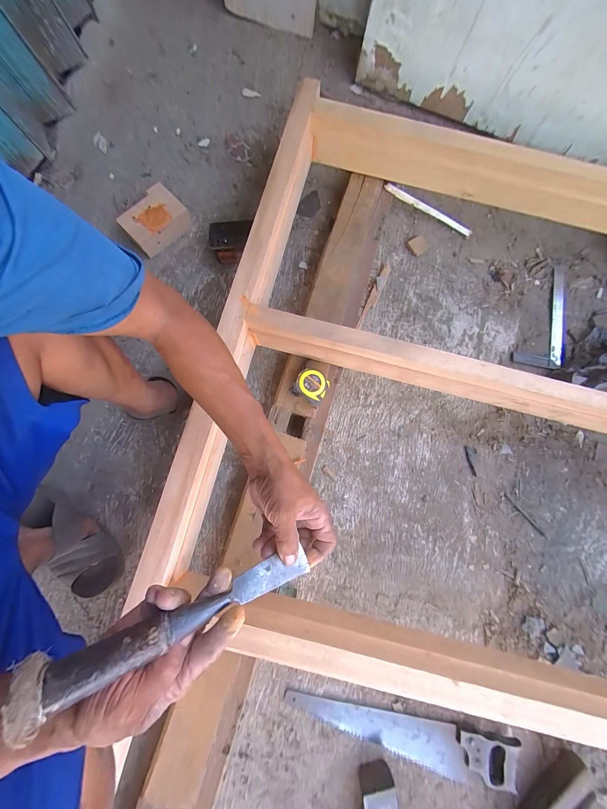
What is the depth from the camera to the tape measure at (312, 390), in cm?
56.9
